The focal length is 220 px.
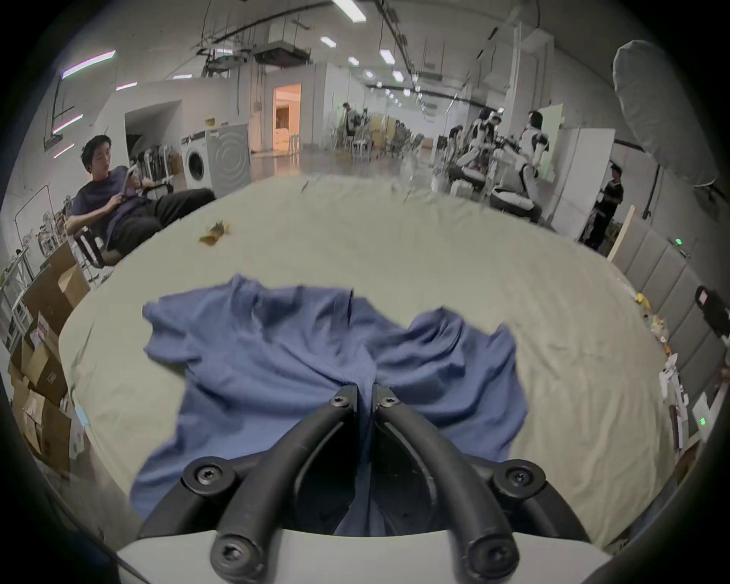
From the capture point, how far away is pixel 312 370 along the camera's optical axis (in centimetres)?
19.7

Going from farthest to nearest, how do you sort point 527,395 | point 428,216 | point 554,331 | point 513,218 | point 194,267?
point 513,218, point 428,216, point 194,267, point 554,331, point 527,395

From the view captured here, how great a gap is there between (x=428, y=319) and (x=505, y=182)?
4052 millimetres

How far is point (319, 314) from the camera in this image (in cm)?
26.9

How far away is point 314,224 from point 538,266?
0.618 m

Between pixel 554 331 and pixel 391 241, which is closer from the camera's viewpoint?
pixel 554 331

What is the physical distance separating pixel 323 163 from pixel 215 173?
2868 millimetres

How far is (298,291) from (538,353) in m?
0.380

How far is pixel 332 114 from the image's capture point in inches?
190.41

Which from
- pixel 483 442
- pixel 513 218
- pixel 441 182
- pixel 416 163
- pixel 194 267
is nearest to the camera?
pixel 483 442

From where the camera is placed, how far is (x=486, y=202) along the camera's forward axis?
2.758m

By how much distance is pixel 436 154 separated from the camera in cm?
517.2

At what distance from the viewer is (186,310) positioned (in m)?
0.224

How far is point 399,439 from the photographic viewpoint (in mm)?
67

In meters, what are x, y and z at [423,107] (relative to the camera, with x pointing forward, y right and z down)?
(4.433, 1.624, -5.167)

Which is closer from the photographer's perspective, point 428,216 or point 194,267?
point 194,267

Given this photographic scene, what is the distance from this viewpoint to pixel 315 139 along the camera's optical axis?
523.9cm

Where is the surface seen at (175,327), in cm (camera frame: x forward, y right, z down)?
(19.8, -23.6, 4.2)

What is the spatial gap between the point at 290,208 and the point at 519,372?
659 mm

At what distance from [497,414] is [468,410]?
3.8 centimetres

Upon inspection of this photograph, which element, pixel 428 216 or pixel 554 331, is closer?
pixel 554 331

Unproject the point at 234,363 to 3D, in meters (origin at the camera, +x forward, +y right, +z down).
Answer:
(0.191, -0.135, 0.073)

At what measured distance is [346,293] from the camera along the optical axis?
0.294 m
